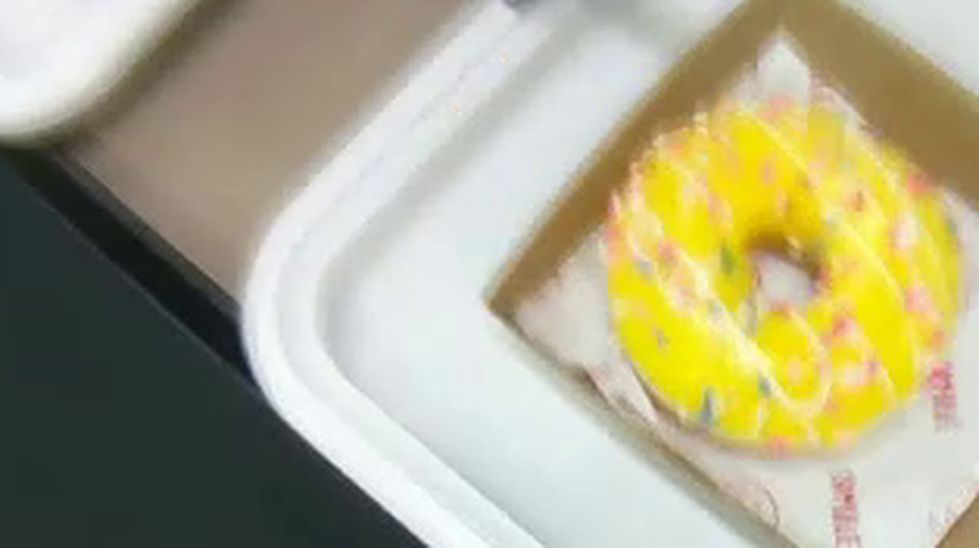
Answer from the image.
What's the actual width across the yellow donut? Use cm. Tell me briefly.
8.6 centimetres

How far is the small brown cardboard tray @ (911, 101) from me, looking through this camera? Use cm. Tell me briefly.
Approximately 28.0 centimetres.

